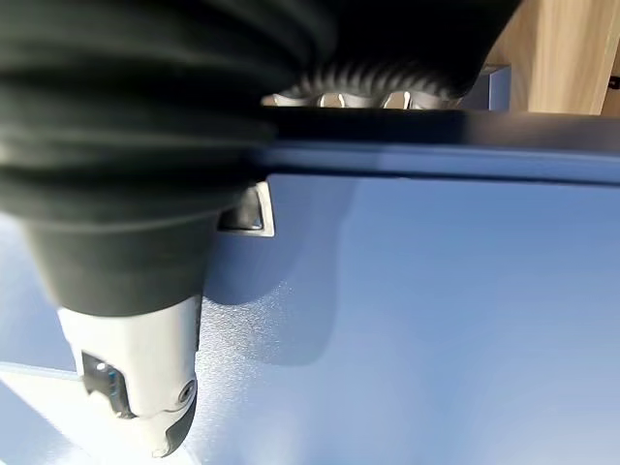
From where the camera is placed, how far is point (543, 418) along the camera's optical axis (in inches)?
4.20

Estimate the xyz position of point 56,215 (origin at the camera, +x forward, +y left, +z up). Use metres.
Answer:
(0.053, 0.041, 0.006)

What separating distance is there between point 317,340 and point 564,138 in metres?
0.087

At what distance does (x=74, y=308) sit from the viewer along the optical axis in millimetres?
70

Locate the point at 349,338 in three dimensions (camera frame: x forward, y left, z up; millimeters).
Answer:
(102, -19, -30)

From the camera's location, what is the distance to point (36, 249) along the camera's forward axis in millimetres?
62

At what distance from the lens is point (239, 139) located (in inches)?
2.40

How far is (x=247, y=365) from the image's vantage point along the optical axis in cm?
11.5

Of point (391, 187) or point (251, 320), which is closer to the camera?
point (391, 187)

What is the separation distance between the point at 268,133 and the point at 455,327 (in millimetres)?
79

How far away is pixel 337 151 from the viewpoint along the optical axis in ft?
0.249

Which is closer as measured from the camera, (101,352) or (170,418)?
(101,352)

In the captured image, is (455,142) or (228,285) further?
(228,285)

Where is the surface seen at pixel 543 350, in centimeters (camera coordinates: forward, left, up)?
(9.3, -7.6, -3.1)

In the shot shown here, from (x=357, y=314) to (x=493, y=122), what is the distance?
0.065 m

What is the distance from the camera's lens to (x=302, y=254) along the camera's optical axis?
0.291 ft

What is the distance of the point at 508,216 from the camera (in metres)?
0.078

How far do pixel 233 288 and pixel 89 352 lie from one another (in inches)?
1.58

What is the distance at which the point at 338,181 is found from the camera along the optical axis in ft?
0.255

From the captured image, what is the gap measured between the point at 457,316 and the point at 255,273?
6.2 centimetres

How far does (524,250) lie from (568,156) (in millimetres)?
25
